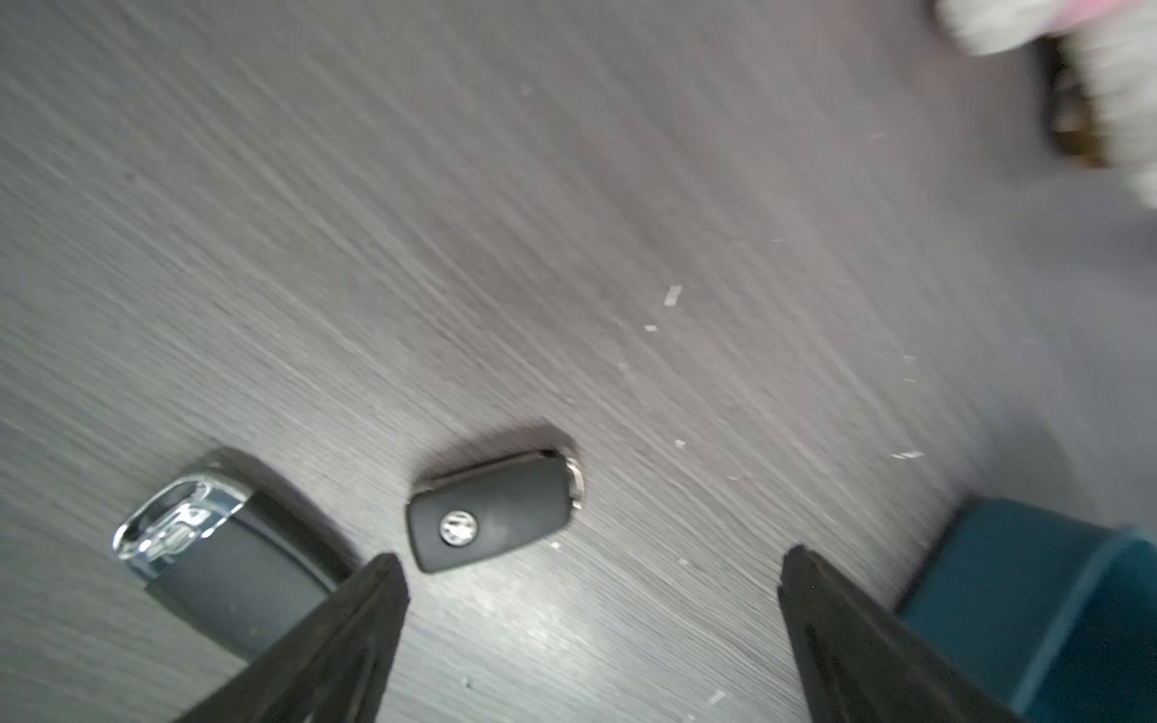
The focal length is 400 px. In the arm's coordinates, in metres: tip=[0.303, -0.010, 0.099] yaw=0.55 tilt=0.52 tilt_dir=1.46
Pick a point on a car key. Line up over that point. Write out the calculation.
Car key: pixel (494, 511)
Spot straight below the gripper: (528, 475)
Error right in the image ≈ -0.013 m
Error up in the image ≈ -0.011 m
Image right, in the arm's axes = (cos(yaw), sin(yaw)) = (cos(0.55), sin(0.55)) = (0.853, 0.523)
Image up, in the arm's axes = (-sin(yaw), cos(yaw)) = (-0.523, 0.853)
Move = error right * image right + error up * image up = -0.013 * (0.853, 0.523) + (-0.011) * (-0.523, 0.853) = (-0.005, -0.016) m
New position = tip + move = (0.303, -0.010) + (-0.005, -0.016) = (0.298, -0.026) m
Length of the move = sqrt((-0.005)^2 + (-0.016)^2) = 0.017 m
Lined up before moving (within 0.02 m)? 0.017 < 0.02, so yes
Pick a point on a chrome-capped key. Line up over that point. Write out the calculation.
Chrome-capped key: pixel (206, 544)
Spot straight below the gripper: (528, 475)
Error right in the image ≈ -0.105 m
Error up in the image ≈ -0.011 m
Image right, in the arm's axes = (cos(yaw), sin(yaw)) = (cos(0.55), sin(0.55)) = (0.853, 0.523)
Image up, in the arm's axes = (-sin(yaw), cos(yaw)) = (-0.523, 0.853)
Move = error right * image right + error up * image up = -0.105 * (0.853, 0.523) + (-0.011) * (-0.523, 0.853) = (-0.084, -0.064) m
New position = tip + move = (0.303, -0.010) + (-0.084, -0.064) = (0.219, -0.074) m
Length of the move = sqrt((-0.084)^2 + (-0.064)^2) = 0.106 m
Lined up before moving (within 0.02 m)? 0.106 >= 0.02, so no
